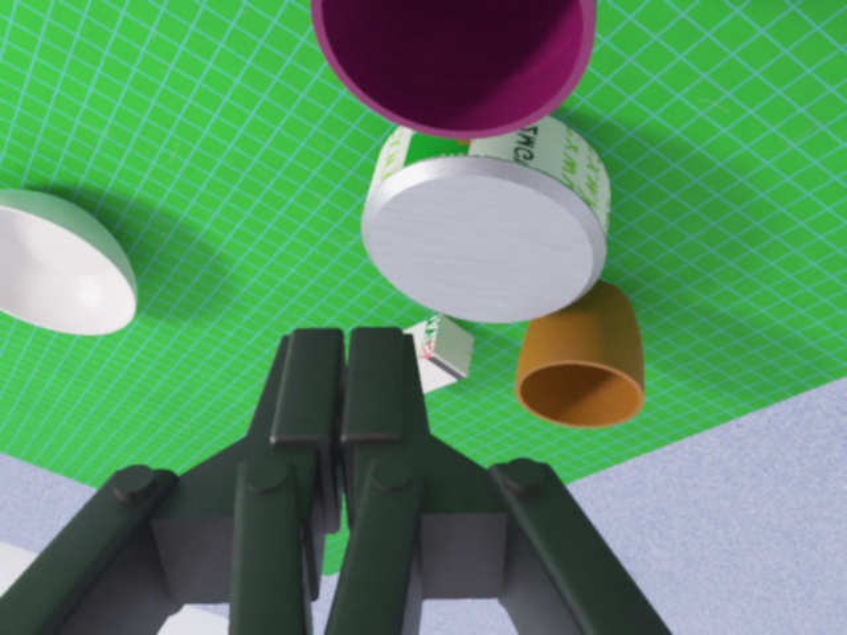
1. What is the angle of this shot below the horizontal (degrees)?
35
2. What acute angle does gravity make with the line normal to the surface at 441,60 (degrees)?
86
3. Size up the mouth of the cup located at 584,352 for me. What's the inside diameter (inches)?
1.8
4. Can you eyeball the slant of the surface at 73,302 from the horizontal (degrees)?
52
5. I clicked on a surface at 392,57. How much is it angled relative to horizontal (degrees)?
88
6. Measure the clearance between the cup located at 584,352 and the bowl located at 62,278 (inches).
6.6
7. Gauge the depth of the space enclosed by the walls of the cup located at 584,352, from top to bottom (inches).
1.7
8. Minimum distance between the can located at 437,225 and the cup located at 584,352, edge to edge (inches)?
0.4
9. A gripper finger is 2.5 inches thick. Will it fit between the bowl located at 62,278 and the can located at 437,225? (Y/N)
Y
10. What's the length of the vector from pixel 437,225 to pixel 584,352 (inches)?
3.1
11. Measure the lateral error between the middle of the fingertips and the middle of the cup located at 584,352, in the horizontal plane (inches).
7.3
